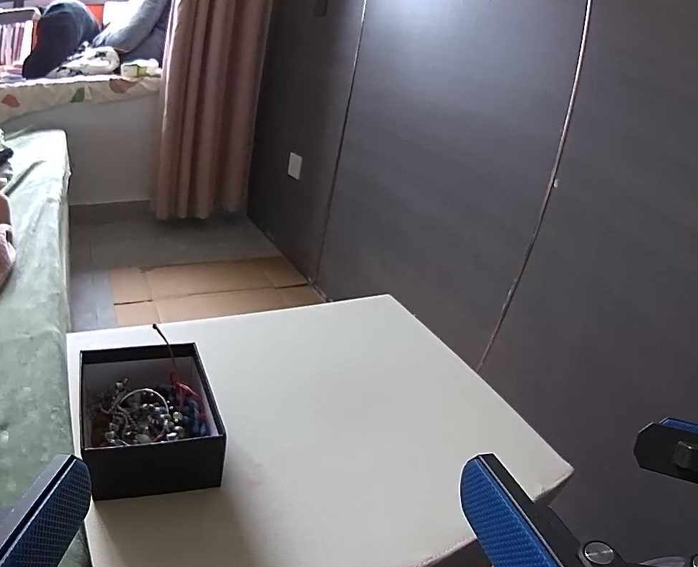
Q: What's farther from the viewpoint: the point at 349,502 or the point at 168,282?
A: The farther one is the point at 168,282.
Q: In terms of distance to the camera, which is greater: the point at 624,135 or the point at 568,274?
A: The point at 568,274, it's more distant.
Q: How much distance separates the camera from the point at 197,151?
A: About 1677 millimeters.
